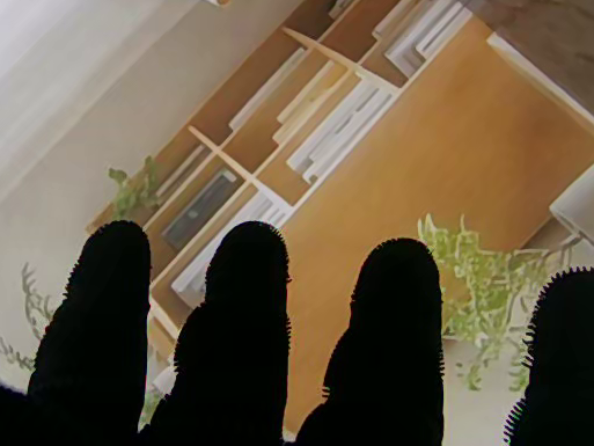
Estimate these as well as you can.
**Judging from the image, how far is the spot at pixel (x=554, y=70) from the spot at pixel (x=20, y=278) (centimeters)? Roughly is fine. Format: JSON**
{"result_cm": 44}

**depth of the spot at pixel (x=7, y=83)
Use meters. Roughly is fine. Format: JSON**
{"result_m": 0.48}

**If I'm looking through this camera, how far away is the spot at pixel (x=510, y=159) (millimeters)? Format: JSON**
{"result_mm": 531}

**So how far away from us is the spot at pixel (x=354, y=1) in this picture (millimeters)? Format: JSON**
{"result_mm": 509}

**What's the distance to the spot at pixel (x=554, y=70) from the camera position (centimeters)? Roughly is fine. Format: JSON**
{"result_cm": 50}

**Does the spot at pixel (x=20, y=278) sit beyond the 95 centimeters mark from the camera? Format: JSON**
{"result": false}

